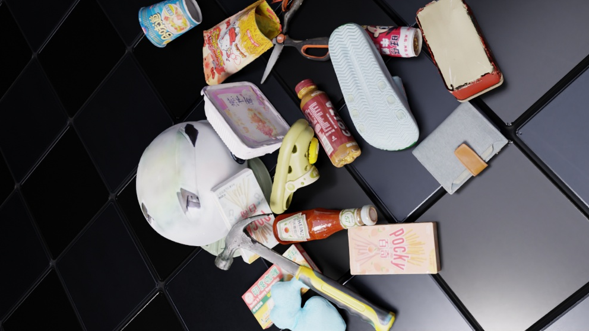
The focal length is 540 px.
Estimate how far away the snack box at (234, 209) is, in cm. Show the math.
Endpoints: (229, 177), (257, 258)
Physical size ≈ 15.8 cm
Size in pixels = √((257 − 229)² + (258 − 177)²) = 86 px
Distance from the camera = focal length × physical size ÷ size in pixels = 540 × 15.8 ÷ 86 = 99.2 cm
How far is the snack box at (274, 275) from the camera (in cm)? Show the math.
Endpoints: (309, 257), (253, 314)
Physical size ≈ 15.3 cm
Size in pixels = √((309 − 253)² + (314 − 257)²) = 80 px
Distance from the camera = focal length × physical size ÷ size in pixels = 540 × 15.3 ÷ 80 = 103.3 cm
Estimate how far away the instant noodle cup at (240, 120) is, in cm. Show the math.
Endpoints: (216, 85), (271, 153)
Physical size ≈ 17.1 cm
Size in pixels = √((271 − 216)² + (153 − 85)²) = 87 px
Distance from the camera = focal length × physical size ÷ size in pixels = 540 × 17.1 ÷ 87 = 106.1 cm
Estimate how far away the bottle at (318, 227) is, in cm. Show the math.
Endpoints: (273, 230), (377, 215)
Physical size ≈ 18.9 cm
Size in pixels = √((377 − 273)² + (230 − 215)²) = 105 px
Distance from the camera = focal length × physical size ÷ size in pixels = 540 × 18.9 ÷ 105 = 97.2 cm
